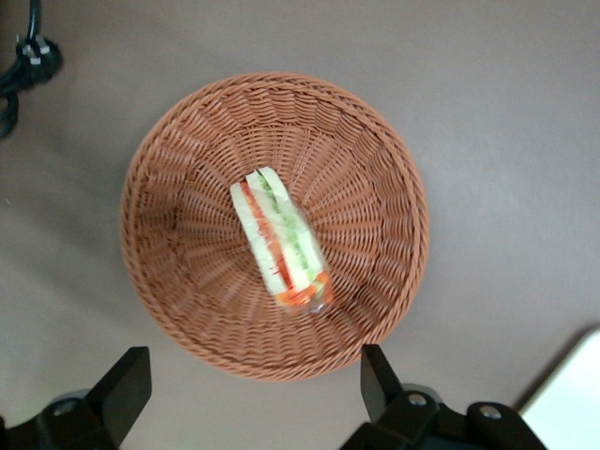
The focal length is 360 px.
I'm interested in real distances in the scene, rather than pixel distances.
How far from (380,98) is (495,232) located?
18.4 cm

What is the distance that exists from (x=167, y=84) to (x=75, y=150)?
0.13m

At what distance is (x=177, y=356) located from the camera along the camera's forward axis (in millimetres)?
430

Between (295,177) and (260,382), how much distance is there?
245mm

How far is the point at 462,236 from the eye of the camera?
1.257 ft

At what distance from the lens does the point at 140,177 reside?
336mm

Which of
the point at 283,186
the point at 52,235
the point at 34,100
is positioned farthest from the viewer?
the point at 52,235

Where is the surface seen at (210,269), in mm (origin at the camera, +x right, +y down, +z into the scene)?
(-99, 43, 391)

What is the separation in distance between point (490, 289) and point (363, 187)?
0.18 m

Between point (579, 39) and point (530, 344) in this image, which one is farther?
point (530, 344)

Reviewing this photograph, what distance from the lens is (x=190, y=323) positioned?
14.71 inches

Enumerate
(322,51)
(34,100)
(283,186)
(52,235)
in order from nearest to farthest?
(283,186), (322,51), (34,100), (52,235)

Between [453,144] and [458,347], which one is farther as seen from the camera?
[458,347]

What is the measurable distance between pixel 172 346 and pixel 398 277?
0.27 m

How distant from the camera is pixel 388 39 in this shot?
35.6 cm

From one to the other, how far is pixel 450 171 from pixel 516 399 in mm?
272

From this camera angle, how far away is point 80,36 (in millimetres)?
375

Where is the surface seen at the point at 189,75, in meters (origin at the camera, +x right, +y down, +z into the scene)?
(-0.117, -0.160, 0.374)

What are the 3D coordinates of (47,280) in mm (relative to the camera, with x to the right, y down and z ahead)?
(-301, 60, 425)

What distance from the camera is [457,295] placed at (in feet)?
1.29

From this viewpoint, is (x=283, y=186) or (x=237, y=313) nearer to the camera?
(x=283, y=186)

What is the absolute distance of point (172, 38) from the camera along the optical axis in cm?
37.0

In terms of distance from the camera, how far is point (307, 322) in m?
0.40
